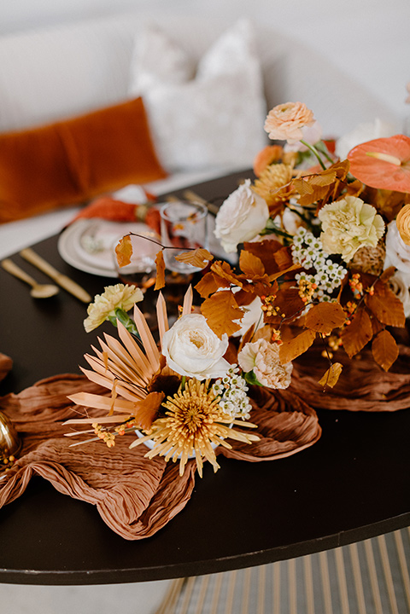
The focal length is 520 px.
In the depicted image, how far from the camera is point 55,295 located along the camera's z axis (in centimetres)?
103

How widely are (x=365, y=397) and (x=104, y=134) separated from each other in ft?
4.99

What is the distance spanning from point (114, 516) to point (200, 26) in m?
2.25

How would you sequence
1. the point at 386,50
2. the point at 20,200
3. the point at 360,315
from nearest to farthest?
the point at 360,315 < the point at 20,200 < the point at 386,50

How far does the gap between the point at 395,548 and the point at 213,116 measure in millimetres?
1657

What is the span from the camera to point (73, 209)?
1969 millimetres

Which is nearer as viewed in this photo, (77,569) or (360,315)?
(77,569)

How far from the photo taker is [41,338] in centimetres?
92

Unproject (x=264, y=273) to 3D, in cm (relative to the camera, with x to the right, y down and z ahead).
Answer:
(8, -4, 66)

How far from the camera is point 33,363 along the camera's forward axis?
870mm

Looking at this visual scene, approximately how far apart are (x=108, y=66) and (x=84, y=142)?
470mm

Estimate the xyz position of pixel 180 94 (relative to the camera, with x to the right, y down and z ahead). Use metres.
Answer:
(-0.09, -0.82, 2.01)

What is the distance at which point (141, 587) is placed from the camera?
32.1 inches

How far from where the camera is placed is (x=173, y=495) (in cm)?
65

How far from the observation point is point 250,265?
647 millimetres

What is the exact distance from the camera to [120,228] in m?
1.24

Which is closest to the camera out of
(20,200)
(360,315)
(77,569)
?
(77,569)

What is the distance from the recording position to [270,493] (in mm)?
657

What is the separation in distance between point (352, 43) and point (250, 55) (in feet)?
2.29

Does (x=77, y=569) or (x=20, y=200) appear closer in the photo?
(x=77, y=569)

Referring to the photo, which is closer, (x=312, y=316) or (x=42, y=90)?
(x=312, y=316)

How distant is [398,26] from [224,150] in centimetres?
101

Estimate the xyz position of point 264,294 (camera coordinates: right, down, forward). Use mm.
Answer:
(74, -15, 646)
